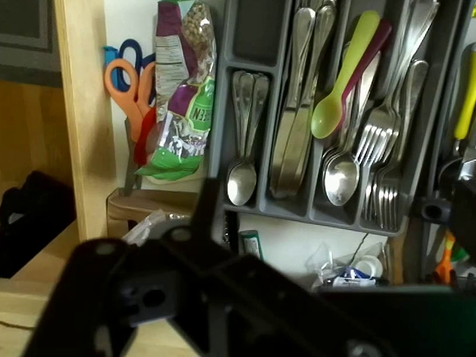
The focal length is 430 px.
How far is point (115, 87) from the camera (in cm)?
54.8
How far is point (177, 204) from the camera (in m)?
0.583
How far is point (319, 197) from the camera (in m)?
0.550
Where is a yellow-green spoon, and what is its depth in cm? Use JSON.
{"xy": [327, 112], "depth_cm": 51.6}
